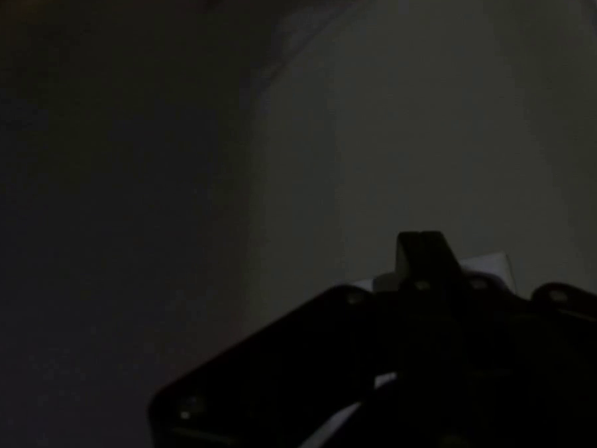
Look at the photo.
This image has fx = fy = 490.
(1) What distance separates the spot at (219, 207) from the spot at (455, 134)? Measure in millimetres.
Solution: 141 mm
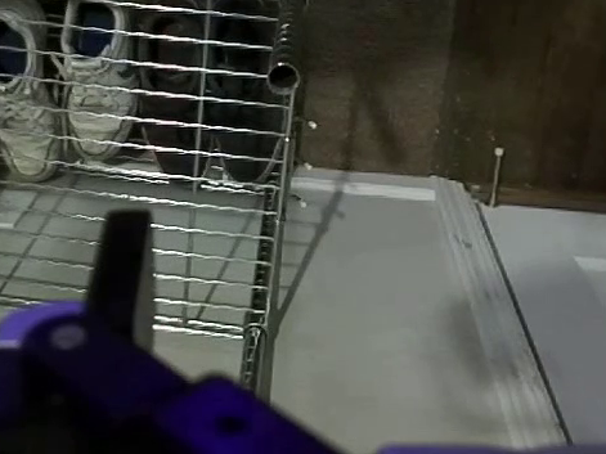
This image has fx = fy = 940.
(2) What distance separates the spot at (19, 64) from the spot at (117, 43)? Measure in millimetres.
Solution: 145 mm
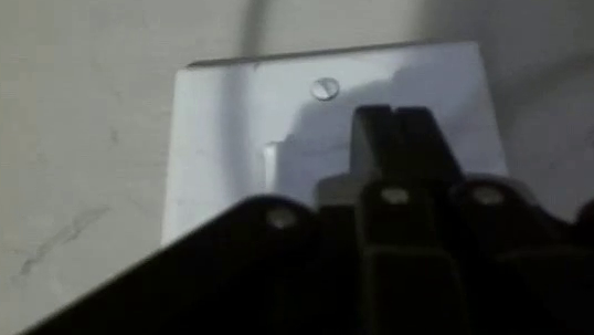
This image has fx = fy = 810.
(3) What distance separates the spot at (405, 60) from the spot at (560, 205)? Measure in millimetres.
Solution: 52 mm
